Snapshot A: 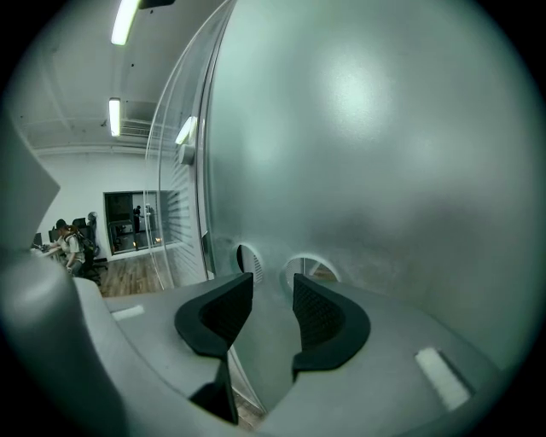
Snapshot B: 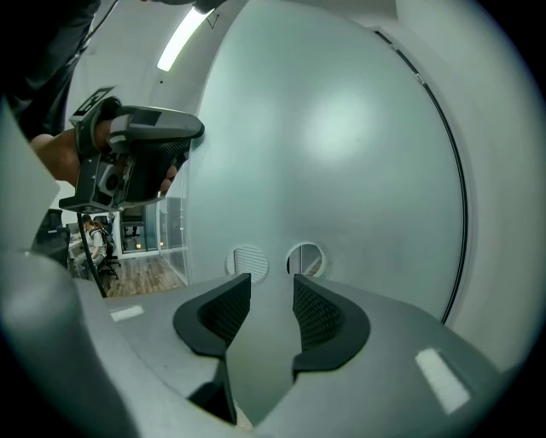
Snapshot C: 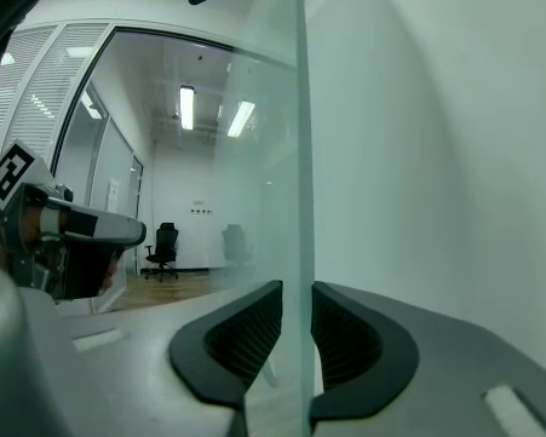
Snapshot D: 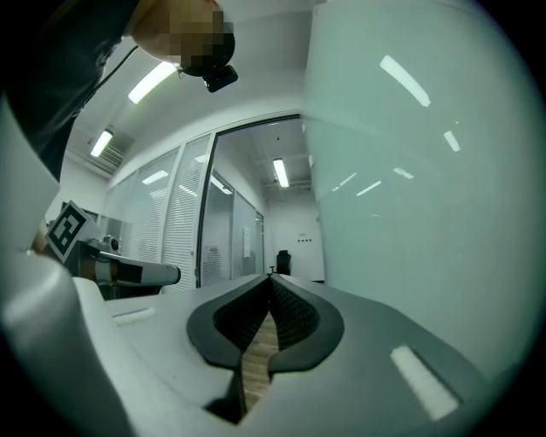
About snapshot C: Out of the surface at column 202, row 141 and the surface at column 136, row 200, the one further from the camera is the surface at column 202, row 141.
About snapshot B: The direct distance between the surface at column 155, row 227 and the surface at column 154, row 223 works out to 109 millimetres.
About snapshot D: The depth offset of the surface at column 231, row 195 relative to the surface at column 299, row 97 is 1179 millimetres.
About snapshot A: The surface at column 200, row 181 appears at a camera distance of 156 millimetres.
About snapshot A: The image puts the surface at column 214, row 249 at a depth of 157 millimetres.
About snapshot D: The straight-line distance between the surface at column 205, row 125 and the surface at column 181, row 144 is 349 millimetres.
